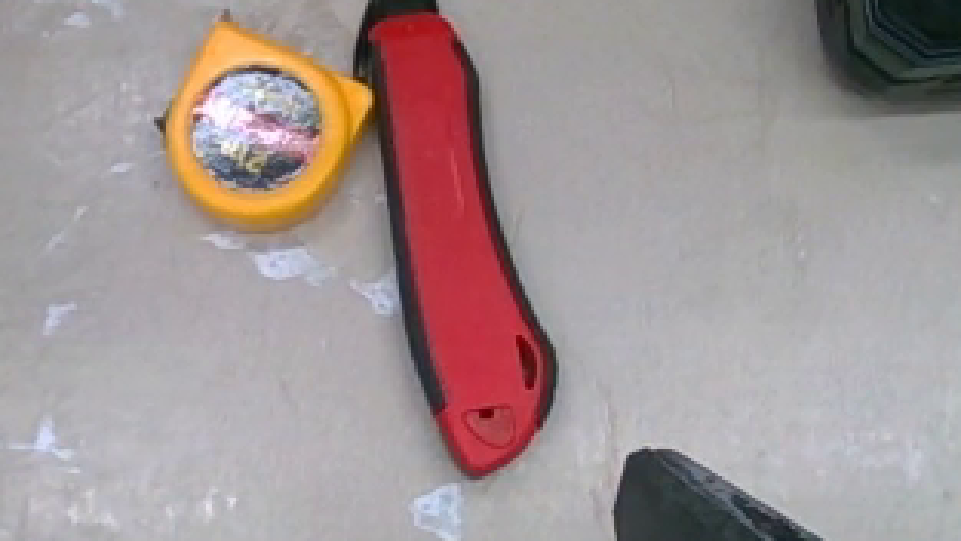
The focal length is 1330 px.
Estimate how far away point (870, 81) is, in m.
0.39
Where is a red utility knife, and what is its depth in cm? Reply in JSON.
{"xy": [483, 358], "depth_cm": 38.7}
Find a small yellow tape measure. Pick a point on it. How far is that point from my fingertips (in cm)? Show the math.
Where the fingertips would meet: at (238, 468), depth: about 14.8 cm
Small yellow tape measure: at (265, 118), depth: about 40.6 cm
Forward = object depth - fingertip depth = 40.6 - 14.8 = 25.8 cm
Right of the fingertips: about -0.4 cm
Down from the fingertips: about -6.4 cm
Straight-line distance = sqrt(forward^2 + right^2 + down^2) = sqrt(25.8^2 + (-0.4)^2 + (-6.4)^2) = 26.6 cm
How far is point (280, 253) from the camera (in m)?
0.42
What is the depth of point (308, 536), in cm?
40.2
